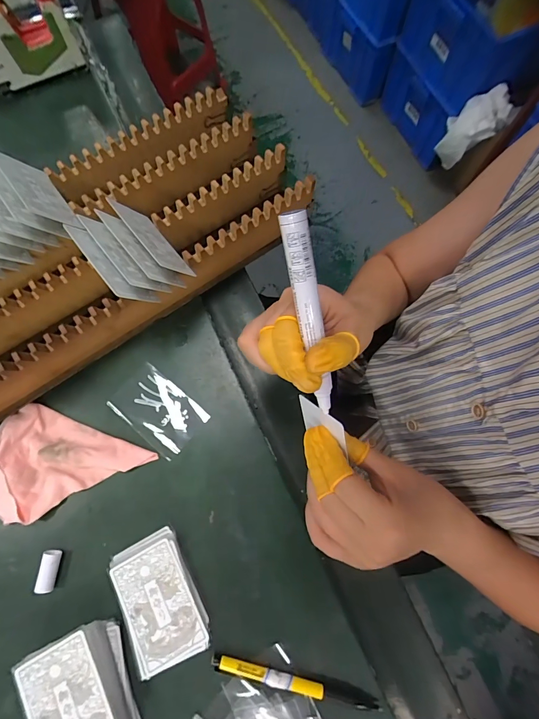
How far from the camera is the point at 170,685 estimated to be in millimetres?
272

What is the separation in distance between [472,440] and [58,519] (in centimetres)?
36.6

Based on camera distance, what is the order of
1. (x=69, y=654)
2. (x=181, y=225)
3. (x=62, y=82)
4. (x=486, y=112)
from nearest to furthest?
(x=69, y=654)
(x=181, y=225)
(x=62, y=82)
(x=486, y=112)

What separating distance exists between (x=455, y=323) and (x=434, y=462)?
0.134m

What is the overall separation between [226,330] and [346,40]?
145.6 cm

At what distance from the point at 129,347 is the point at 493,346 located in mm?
331

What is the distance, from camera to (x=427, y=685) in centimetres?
29.1

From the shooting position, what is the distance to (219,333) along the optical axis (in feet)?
1.214

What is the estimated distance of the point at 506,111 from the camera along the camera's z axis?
3.476 feet

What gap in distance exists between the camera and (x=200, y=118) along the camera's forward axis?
388 mm

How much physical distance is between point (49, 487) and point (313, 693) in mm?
282

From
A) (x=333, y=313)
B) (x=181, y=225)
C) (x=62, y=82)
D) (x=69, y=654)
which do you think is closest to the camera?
(x=333, y=313)

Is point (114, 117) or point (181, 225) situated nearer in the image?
point (181, 225)

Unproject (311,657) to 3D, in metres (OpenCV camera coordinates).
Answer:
(0.035, 0.246, 0.283)

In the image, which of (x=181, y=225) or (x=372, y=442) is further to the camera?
(x=372, y=442)

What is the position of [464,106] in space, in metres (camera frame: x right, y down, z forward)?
(0.656, -0.852, 1.152)

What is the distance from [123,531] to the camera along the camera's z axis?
307 mm

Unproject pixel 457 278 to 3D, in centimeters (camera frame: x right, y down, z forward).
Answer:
(16.0, -6.9, 29.1)

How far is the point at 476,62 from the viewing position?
1095 mm

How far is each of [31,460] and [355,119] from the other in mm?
1576

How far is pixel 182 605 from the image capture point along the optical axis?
284mm

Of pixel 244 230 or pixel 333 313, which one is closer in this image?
pixel 333 313

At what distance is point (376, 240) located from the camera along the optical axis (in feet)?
4.049
